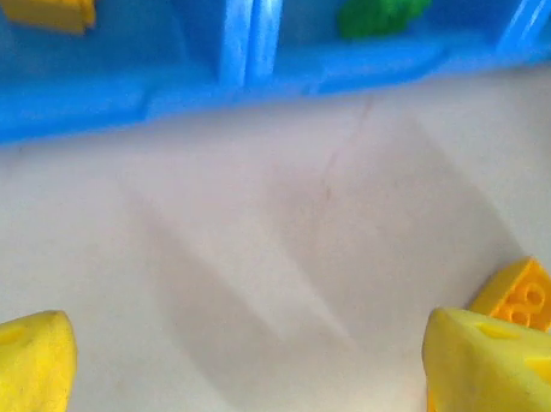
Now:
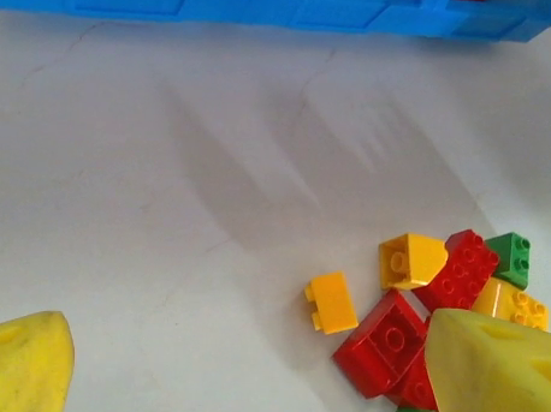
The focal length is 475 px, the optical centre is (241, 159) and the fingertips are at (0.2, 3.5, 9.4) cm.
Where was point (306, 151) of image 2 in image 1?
[331, 262]
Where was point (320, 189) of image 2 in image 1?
[350, 314]
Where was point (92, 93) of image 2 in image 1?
[39, 231]
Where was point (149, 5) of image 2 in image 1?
[100, 116]
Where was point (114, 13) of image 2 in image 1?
[54, 131]
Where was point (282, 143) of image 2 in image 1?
[298, 256]
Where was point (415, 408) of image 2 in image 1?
out of view
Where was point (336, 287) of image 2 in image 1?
out of view
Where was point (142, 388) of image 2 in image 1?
out of view
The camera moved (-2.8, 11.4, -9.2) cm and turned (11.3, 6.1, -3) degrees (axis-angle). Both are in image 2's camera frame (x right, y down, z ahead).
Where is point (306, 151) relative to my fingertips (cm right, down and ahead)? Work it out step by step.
Same point in image 1: (331, 262)
Lens distortion: small
With the camera's turn undone = (331, 262) rotated by (-11.3, -6.1, 3) degrees = (275, 367)
Parallax in y = 367 - 151 = 216 px
Pixels from centre = 367 - 159 = 208 px
Depth = (focal length * move down - pixels from centre * move ahead) / parallax = (475 * 11.4 - 208 * (-9.2)) / 216 = (5415 - (-1913.6)) / 216 = 7328.6 / 216 = 33.9 cm
Right of the camera = (x - centre x) * depth / focal length = (306 - 241) * 33.9 / 475 = 4.6 cm
Down from the camera = (y - centre y) * depth / focal length = (151 - 159) * 33.9 / 475 = -0.6 cm
Offset = (right, down, depth) - fingertips = (4.6, -0.6, 33.9) - (0.2, 3.5, 9.4) = (4.4, -4.1, 24.5) cm
Between the fingers? no
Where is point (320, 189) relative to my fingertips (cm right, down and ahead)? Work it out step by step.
Same point in image 1: (350, 314)
Lens distortion: small
With the camera's turn undone = (350, 314) rotated by (-11.3, -6.1, 3) degrees = (294, 427)
Parallax in y = 427 - 189 = 238 px
Pixels from centre = 427 - 159 = 268 px
Depth = (focal length * move down - pixels from centre * move ahead) / parallax = (475 * 11.4 - 268 * (-9.2)) / 238 = (5415 - (-2465.6)) / 238 = 7880.6 / 238 = 33.1 cm
Right of the camera = (x - centre x) * depth / focal length = (320 - 241) * 33.1 / 475 = 5.5 cm
Down from the camera = (y - centre y) * depth / focal length = (189 - 159) * 33.1 / 475 = 2.1 cm
Offset = (right, down, depth) - fingertips = (5.5, 2.1, 33.1) - (0.2, 3.5, 9.4) = (5.3, -1.4, 23.7) cm
Between the fingers? no
